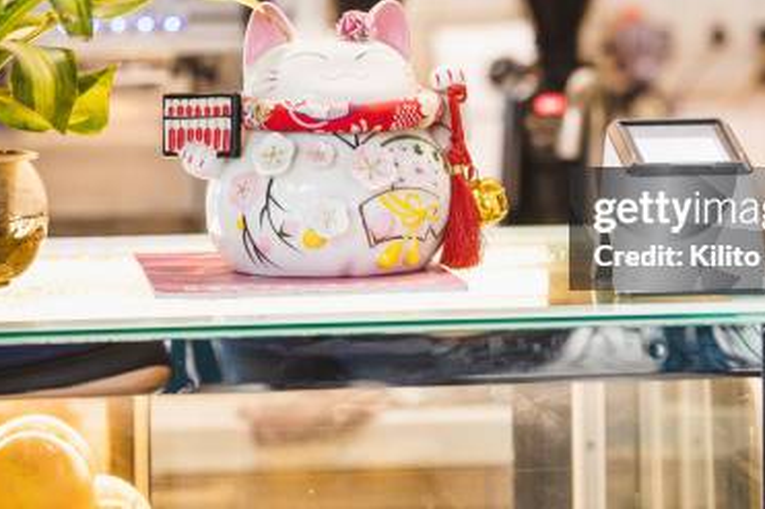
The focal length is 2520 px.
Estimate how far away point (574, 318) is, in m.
1.482
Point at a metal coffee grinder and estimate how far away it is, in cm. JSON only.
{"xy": [555, 7], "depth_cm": 324.3}
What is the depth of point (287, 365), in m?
1.461
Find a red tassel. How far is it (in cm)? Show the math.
Pixel: (460, 194)
Edges: (456, 85), (464, 266)
Size in the image = √((464 − 456)² + (266 − 85)²) = 181 px
Real size ≈ 11.9 cm
Depth = focal length × real size ÷ size in the image = 2520 × 11.9 ÷ 181 = 165.7 cm
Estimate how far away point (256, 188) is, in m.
1.597
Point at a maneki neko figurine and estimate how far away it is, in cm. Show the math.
Pixel: (337, 153)
Edges: (168, 99), (506, 207)
Size in the image = √((506 − 168)² + (207 − 99)²) = 355 px
Real size ≈ 22.6 cm
Depth = focal length × real size ÷ size in the image = 2520 × 22.6 ÷ 355 = 160.4 cm
